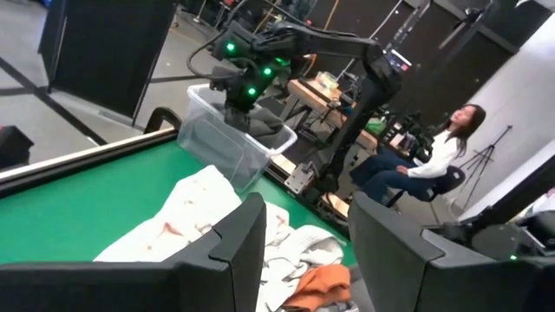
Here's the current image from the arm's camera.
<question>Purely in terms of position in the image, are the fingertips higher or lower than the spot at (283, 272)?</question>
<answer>Higher.</answer>
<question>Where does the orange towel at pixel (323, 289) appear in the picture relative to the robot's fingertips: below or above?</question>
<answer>Below.</answer>
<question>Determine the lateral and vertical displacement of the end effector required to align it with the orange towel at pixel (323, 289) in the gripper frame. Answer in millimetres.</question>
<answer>Right: 58 millimetres and down: 295 millimetres.</answer>
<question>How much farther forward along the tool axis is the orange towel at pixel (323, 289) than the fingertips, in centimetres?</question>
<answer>25.5 centimetres.</answer>
